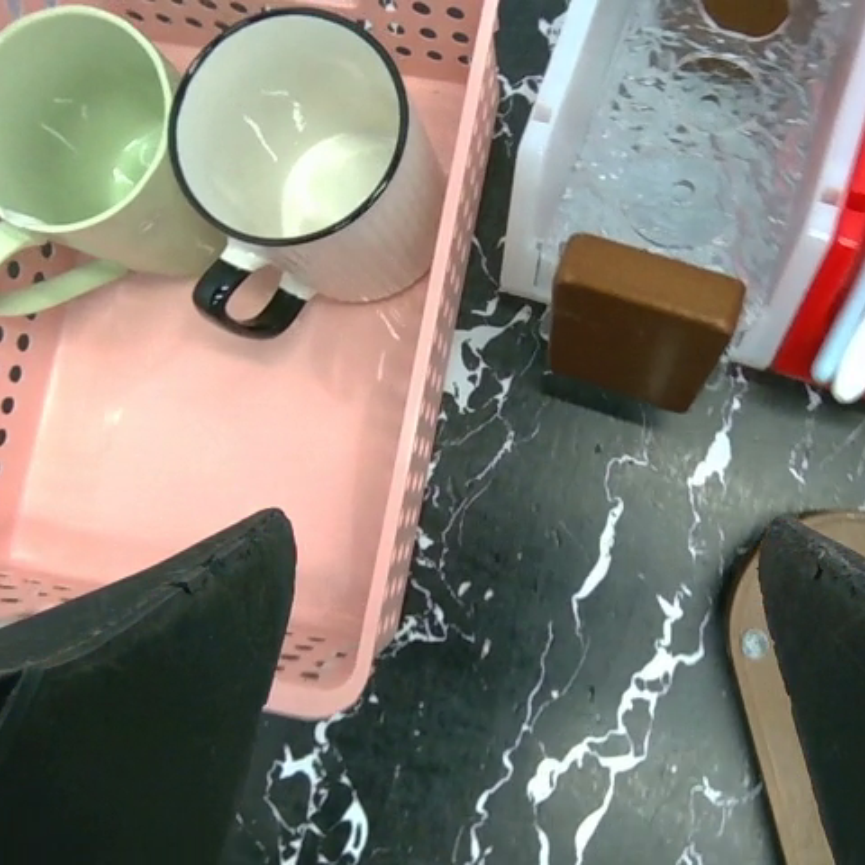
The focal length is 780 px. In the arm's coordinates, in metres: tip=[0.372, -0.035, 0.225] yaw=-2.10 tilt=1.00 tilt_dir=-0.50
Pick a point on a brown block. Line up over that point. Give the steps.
Brown block: at (644, 307)
Going straight down, the gripper lands at: (554, 536)
Gap right in the picture ≈ 0.031 m
Gap up in the picture ≈ 0.069 m
Picture right, in the arm's axes = (cos(yaw), sin(yaw)) = (cos(-2.10), sin(-2.10)) = (-0.505, -0.863)
Picture up, in the arm's axes = (-sin(yaw), cos(yaw)) = (0.863, -0.505)
Move = gap right × picture right + gap up × picture up = 0.031 × (-0.505, -0.863) + 0.069 × (0.863, -0.505) = (0.044, -0.062) m
Goal = tip + move = (0.372, -0.035) + (0.044, -0.062) = (0.416, -0.097) m
Distance to move = √(0.044² + (-0.062)²) = 0.076 m
Already lined up (within 0.02 m)? 0.076 ≥ 0.02, so no
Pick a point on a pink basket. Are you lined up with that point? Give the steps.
Pink basket: at (81, 433)
Going straight down, the gripper lands at: (554, 536)
Gap right in the picture ≈ -0.226 m
Gap up in the picture ≈ 0.049 m
Picture right, in the arm's axes = (cos(yaw), sin(yaw)) = (cos(-2.10), sin(-2.10)) = (-0.505, -0.863)
Picture up, in the arm's axes = (-sin(yaw), cos(yaw)) = (0.863, -0.505)
Move = gap right × picture right + gap up × picture up = -0.226 × (-0.505, -0.863) + 0.049 × (0.863, -0.505) = (0.156, 0.170) m
Goal = tip + move = (0.372, -0.035) + (0.156, 0.170) = (0.528, 0.135) m
Distance to move = √(0.156² + 0.170²) = 0.231 m
Lined up (within 0.02 m)? 0.231 ≥ 0.02, so no
